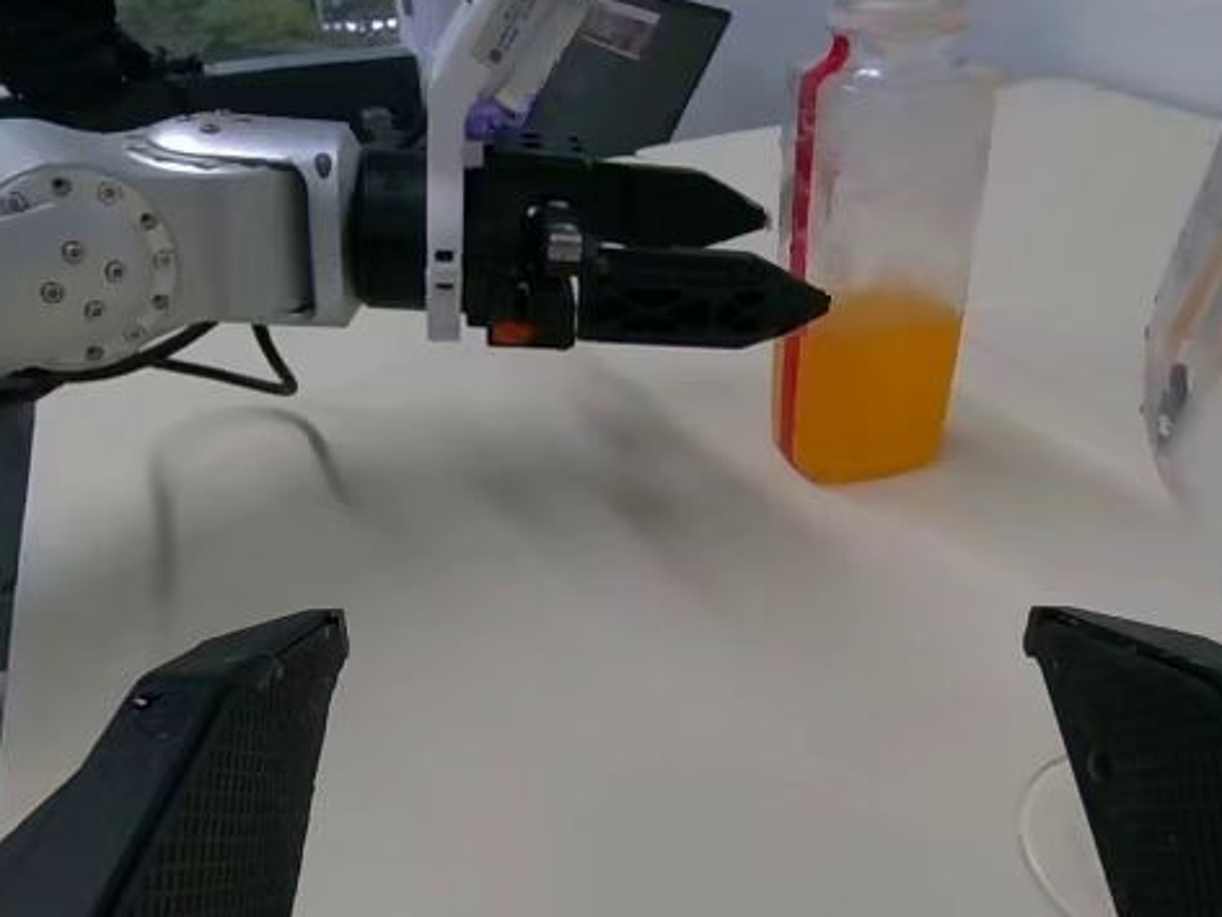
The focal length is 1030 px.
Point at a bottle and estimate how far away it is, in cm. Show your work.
Location: (884, 260)
Opposite edges: (790, 212), (975, 231)
Size in pixels = √((975 − 790)² + (231 − 212)²) = 186 px
Real size ≈ 5.5 cm
Distance from the camera = focal length × real size ÷ size in pixels = 1030 × 5.5 ÷ 186 = 30.5 cm
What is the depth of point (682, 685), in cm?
27.2
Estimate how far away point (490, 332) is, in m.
0.310
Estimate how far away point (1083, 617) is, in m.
0.094
